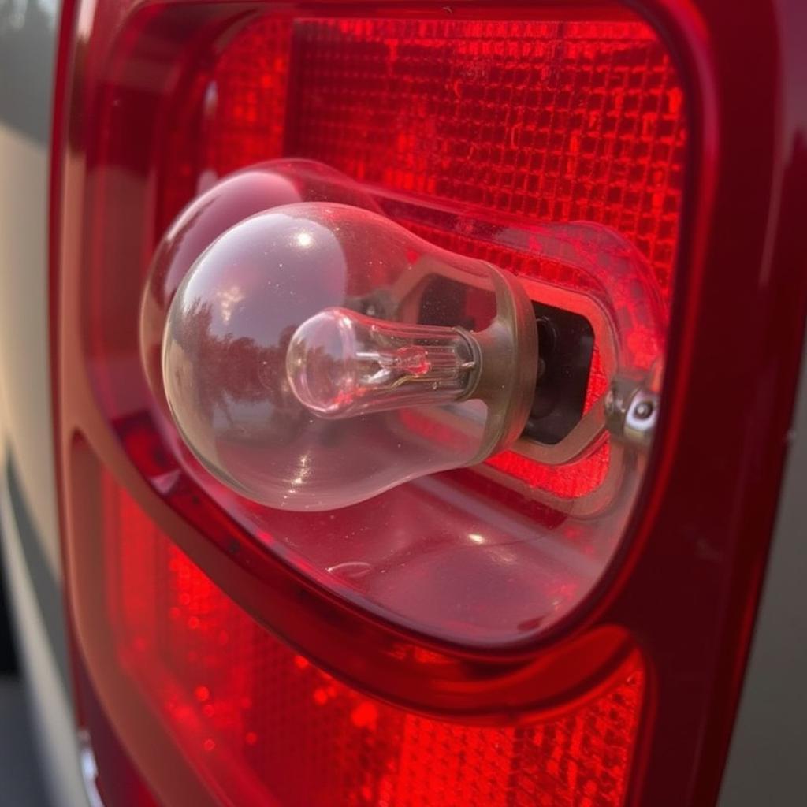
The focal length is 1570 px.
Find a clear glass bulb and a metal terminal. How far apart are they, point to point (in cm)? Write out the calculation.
Clear glass bulb: pixel (343, 358), depth ≈ 22.0 cm
Metal terminal: pixel (631, 412), depth ≈ 21.3 cm
Difference in the image plane ≈ 4.0 cm
Depth difference = 22.0 − 21.3 = 0.7 cm
Total distance = √(difference in the image plane² + depth difference²) = √(4.0² + 0.7²) = 4.1 cm
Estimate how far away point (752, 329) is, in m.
0.188
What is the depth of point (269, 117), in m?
0.289
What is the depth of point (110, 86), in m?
0.293
